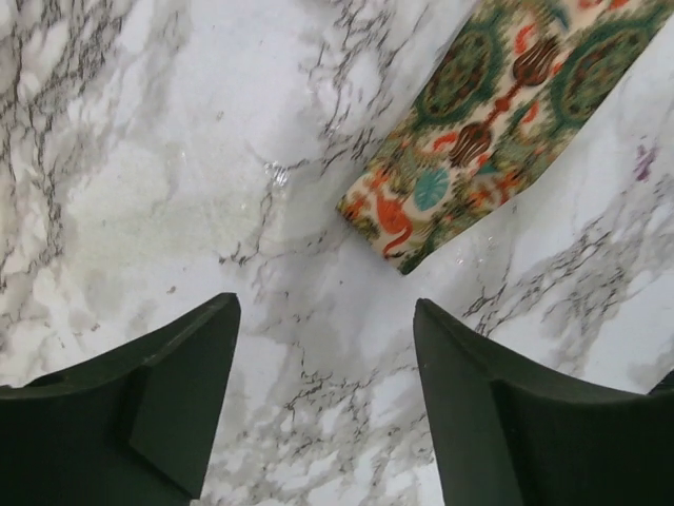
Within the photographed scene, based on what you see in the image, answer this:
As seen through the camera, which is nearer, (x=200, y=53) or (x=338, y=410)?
(x=200, y=53)

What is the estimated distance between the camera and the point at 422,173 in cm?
15.9

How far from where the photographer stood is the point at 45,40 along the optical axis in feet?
0.546

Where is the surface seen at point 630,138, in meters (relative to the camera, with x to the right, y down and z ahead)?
(0.114, -0.047, 0.160)

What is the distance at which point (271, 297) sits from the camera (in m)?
0.203

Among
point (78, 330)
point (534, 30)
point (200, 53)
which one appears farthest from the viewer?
point (78, 330)

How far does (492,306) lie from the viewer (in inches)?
7.64

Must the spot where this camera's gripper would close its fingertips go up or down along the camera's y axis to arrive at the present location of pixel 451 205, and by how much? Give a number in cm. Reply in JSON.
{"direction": "up", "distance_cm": 3.9}

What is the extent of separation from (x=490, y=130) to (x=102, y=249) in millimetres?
184

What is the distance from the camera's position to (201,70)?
165 mm

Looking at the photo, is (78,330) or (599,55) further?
(78,330)

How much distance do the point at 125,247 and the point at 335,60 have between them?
0.131 metres

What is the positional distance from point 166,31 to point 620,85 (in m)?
0.176

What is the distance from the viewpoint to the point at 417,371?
0.212 m

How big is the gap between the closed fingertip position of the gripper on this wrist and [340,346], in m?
0.067

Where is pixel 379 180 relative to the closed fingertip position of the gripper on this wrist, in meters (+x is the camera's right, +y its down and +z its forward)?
(0.022, -0.050, 0.016)

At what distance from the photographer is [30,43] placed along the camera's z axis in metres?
0.167

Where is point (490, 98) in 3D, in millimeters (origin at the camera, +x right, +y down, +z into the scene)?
(54, -57, 147)

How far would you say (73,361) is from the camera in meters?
0.232

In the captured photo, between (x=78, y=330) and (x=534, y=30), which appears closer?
(x=534, y=30)

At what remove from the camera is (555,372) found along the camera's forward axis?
8.2 cm

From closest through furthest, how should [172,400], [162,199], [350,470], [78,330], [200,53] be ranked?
1. [172,400]
2. [200,53]
3. [162,199]
4. [78,330]
5. [350,470]

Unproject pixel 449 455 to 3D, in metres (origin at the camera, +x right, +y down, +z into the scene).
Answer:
(0.027, 0.049, 0.101)

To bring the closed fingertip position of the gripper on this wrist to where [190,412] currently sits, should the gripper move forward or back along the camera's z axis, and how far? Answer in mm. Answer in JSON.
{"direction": "back", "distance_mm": 44}

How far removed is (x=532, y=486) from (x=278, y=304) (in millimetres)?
154

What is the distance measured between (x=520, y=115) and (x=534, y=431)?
0.124 m
